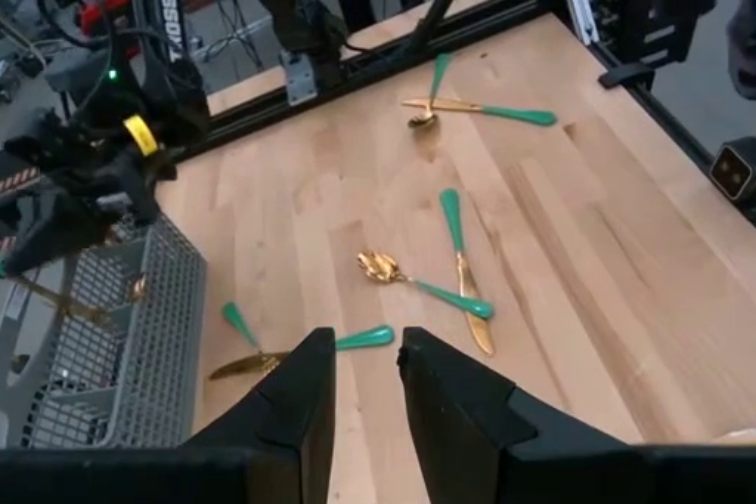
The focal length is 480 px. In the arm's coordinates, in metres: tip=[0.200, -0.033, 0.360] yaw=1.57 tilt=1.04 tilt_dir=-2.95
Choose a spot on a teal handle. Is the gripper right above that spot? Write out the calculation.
Teal handle: pixel (377, 337)
Where the gripper would land: below the picture
Error right in the picture ~ -0.073 m
Error up in the picture ~ 0.212 m
Picture right, in the arm's axes = (cos(yaw), sin(yaw)) = (cos(1.57), sin(1.57)) = (0.001, 1.000)
Picture up, in the arm's axes = (-sin(yaw), cos(yaw)) = (-1.000, 0.001)
Move = error right * picture right + error up * picture up = -0.073 * (0.001, 1.000) + 0.212 * (-1.000, 0.001) = (-0.212, -0.073) m
New position = tip + move = (0.200, -0.033) + (-0.212, -0.073) = (-0.012, -0.106) m
Distance to move = sqrt((-0.212)**2 + (-0.073)**2) = 0.224 m
Lined up (within 0.02 m)? 0.224 >= 0.02, so no
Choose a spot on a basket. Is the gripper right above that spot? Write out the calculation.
Basket: pixel (98, 393)
Where the gripper would land: below the picture
Error right in the picture ~ -0.324 m
Error up in the picture ~ 0.136 m
Picture right, in the arm's axes = (cos(yaw), sin(yaw)) = (cos(1.57), sin(1.57)) = (0.001, 1.000)
Picture up, in the arm's axes = (-sin(yaw), cos(yaw)) = (-1.000, 0.001)
Move = error right * picture right + error up * picture up = -0.324 * (0.001, 1.000) + 0.136 * (-1.000, 0.001) = (-0.136, -0.324) m
New position = tip + move = (0.200, -0.033) + (-0.136, -0.324) = (0.064, -0.357) m
Distance to move = sqrt((-0.136)**2 + (-0.324)**2) = 0.351 m
Lined up (within 0.02 m)? 0.351 >= 0.02, so no
